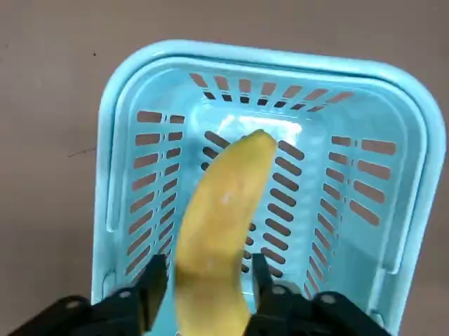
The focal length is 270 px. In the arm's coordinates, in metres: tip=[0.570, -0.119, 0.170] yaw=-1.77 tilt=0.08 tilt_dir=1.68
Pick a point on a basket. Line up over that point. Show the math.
Basket: pixel (116, 133)
Going straight down, the gripper lands at: (210, 264)
Offset right in the picture ≈ -0.058 m
Offset up in the picture ≈ 0.075 m
Picture right, in the arm's axes = (cos(yaw), sin(yaw)) = (cos(-1.77), sin(-1.77)) = (-0.198, -0.980)
Picture up, in the arm's axes = (-sin(yaw), cos(yaw)) = (0.980, -0.198)
Move = offset right * picture right + offset up * picture up = -0.058 * (-0.198, -0.980) + 0.075 * (0.980, -0.198) = (0.085, 0.042) m
Goal = tip + move = (0.570, -0.119) + (0.085, 0.042) = (0.655, -0.077) m
Length of the move = sqrt(0.085^2 + 0.042^2) = 0.095 m
Lined up before the move (within 0.02 m)? 0.095 >= 0.02, so no
